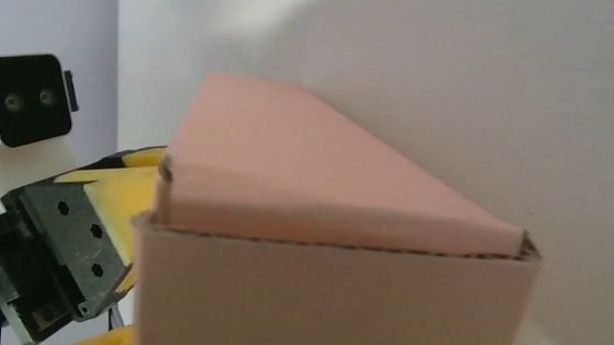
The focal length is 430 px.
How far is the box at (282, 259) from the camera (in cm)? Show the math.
Real size ≈ 4.5 cm
Endpoints: (135, 256), (539, 266)
Size in pixels = √((539 - 135)² + (266 - 256)²) = 404 px
Depth = focal length × real size / size in pixels = 430 × 4.5 / 404 = 4.8 cm
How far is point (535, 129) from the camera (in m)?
0.10
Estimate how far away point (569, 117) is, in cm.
9.1
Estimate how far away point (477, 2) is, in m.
0.11
